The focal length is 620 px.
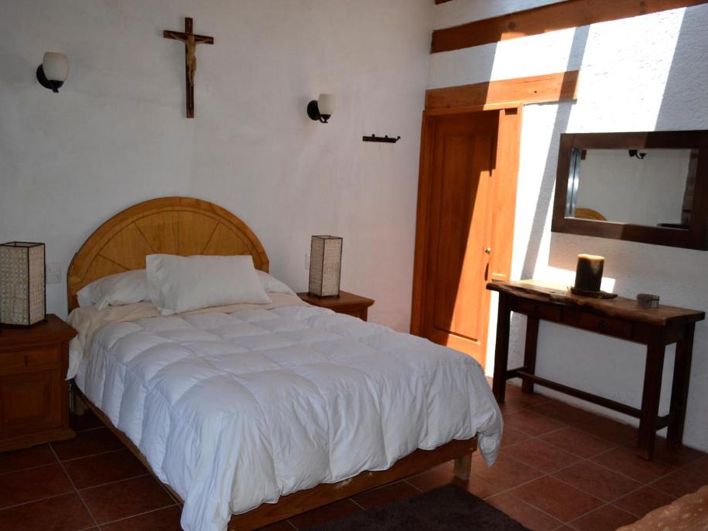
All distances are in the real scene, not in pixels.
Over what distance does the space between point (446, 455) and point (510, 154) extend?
2.48 m

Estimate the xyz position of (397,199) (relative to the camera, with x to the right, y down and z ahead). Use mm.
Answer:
(364, -554, 5177)

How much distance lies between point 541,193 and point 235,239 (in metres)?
2.17

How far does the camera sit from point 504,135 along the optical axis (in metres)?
4.60

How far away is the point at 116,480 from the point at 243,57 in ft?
9.06

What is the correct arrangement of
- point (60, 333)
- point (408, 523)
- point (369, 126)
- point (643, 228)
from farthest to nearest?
point (369, 126) → point (643, 228) → point (60, 333) → point (408, 523)

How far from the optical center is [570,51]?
4.14m

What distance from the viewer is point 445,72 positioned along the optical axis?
199 inches

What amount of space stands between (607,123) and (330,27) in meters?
2.07

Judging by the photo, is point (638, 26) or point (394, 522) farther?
point (638, 26)

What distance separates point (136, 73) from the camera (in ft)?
12.3

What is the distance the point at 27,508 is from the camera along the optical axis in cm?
260

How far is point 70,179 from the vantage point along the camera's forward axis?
11.8ft

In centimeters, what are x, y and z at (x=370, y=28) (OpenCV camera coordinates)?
(13, -184, 479)

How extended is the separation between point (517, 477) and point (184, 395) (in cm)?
178

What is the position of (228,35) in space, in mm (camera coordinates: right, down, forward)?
(-829, -1523, 4076)

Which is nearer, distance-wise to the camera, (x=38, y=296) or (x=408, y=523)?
(x=408, y=523)

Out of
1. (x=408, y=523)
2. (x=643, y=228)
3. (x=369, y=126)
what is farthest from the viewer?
(x=369, y=126)

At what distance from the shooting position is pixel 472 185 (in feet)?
16.2

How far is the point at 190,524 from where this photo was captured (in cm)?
207

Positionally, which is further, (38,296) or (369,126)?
(369,126)

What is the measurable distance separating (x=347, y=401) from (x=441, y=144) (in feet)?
10.7

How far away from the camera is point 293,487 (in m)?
2.25
